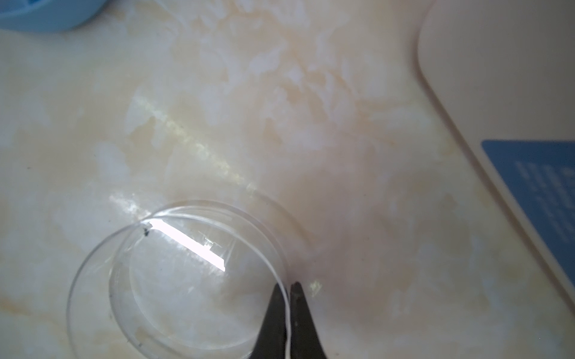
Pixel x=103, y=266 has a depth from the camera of 10 cm.
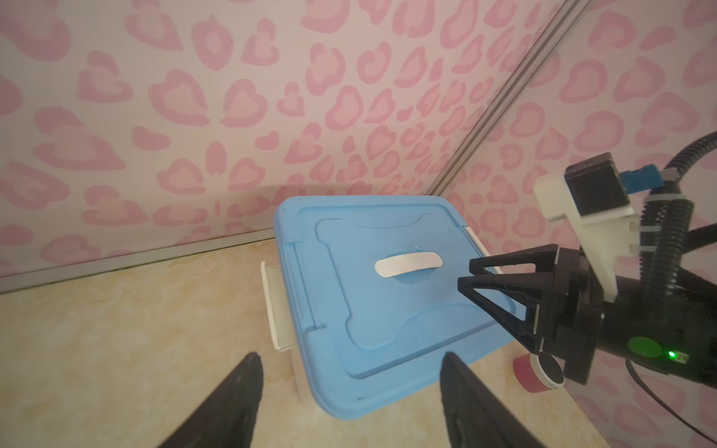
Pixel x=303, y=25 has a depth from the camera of 30 cm.
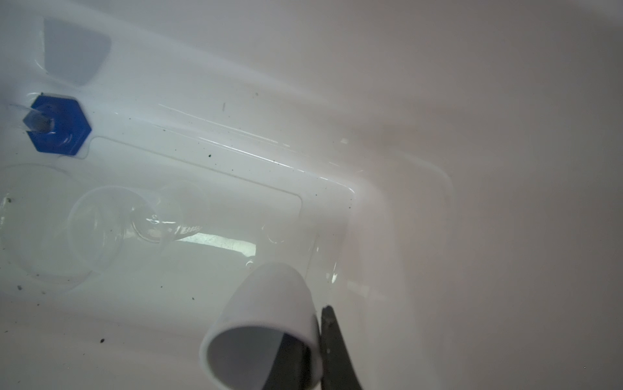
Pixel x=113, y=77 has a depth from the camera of 17 cm.
